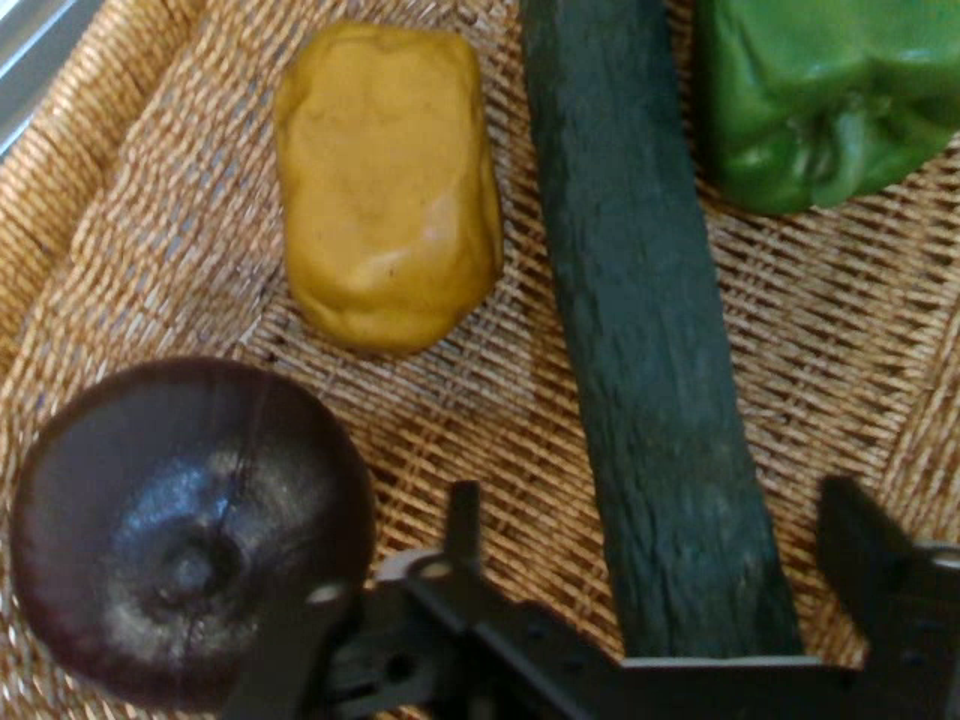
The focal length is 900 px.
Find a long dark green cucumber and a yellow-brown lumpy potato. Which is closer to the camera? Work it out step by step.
Long dark green cucumber: at (645, 299), depth ≈ 20.0 cm
Yellow-brown lumpy potato: at (386, 179), depth ≈ 22.1 cm
Depths: 20.0 < 22.1
Closer: long dark green cucumber
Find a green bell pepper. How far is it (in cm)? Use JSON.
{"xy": [827, 90], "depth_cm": 20.9}
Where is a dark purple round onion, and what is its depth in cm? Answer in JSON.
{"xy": [186, 524], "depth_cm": 18.9}
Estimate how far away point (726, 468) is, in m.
0.191
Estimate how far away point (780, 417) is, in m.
0.253
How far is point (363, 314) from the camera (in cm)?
22.4
